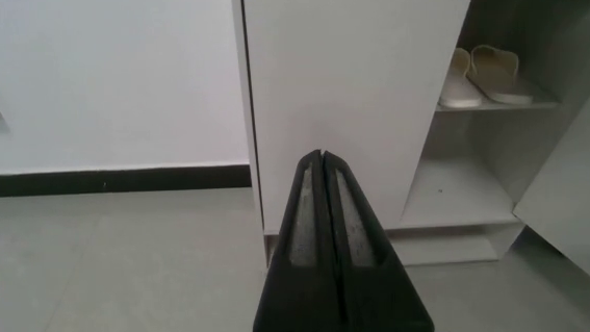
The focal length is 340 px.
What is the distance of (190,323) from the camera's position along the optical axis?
629 millimetres

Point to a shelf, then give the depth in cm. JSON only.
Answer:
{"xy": [499, 104], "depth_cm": 53.9}

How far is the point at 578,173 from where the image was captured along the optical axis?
1.707 ft

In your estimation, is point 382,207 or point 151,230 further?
point 151,230

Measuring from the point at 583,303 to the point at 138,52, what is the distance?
100.5 centimetres

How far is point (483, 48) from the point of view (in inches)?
23.57

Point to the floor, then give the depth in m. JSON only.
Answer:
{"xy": [107, 266], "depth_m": 0.714}

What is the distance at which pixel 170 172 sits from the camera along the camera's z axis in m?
0.830

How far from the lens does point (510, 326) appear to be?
25.01 inches

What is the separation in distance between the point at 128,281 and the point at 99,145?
1.033 ft

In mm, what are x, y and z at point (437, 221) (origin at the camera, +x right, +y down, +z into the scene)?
(266, 103, 632)

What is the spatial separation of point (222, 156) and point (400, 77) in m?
0.512

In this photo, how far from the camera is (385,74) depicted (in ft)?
1.364

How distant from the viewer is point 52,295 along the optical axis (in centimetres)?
66.8

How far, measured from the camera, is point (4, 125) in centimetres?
72.4

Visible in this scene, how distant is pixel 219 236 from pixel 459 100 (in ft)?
1.826

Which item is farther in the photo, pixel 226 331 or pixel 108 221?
pixel 108 221

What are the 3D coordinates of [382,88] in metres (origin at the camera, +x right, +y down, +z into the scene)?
(0.109, -0.096, 0.428)

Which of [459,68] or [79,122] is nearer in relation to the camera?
[459,68]
